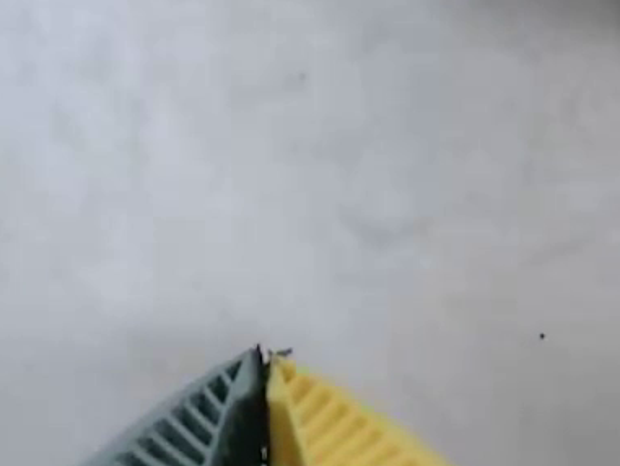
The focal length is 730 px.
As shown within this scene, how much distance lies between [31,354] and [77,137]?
0.157 feet

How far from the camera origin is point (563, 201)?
0.149 meters

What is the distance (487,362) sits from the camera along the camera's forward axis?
0.144 meters

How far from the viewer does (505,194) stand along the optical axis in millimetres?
150

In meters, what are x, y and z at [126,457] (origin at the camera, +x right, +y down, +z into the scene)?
(-0.025, 0.031, 0.101)

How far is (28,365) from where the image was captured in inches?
6.04

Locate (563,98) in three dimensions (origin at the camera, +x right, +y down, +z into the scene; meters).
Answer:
(0.053, -0.028, 0.153)

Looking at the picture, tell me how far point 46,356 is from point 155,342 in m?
0.024

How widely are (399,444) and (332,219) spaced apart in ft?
0.193

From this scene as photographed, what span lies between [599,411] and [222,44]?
0.357 ft

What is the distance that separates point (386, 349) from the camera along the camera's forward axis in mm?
146

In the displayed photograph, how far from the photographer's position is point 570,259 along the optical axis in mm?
147

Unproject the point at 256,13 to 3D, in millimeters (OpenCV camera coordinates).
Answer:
(-12, -49, 164)

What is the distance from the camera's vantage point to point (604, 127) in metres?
0.151

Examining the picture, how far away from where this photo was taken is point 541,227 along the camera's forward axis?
0.488 ft

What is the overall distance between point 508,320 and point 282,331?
0.148ft

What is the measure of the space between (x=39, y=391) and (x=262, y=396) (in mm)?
56

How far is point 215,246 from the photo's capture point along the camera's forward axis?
6.07 inches
